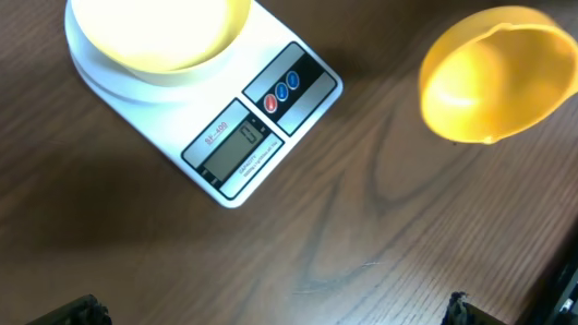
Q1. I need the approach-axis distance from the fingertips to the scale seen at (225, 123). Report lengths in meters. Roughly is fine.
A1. 0.21 meters forward.

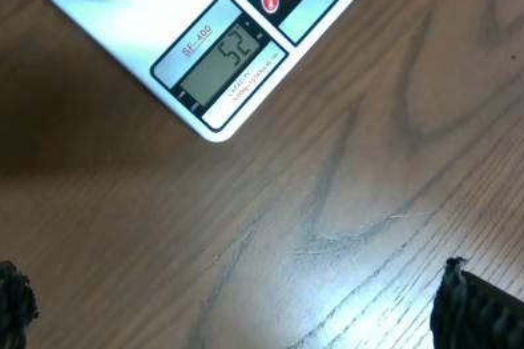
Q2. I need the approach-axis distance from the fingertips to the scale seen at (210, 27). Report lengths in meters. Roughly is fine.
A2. 0.19 meters forward.

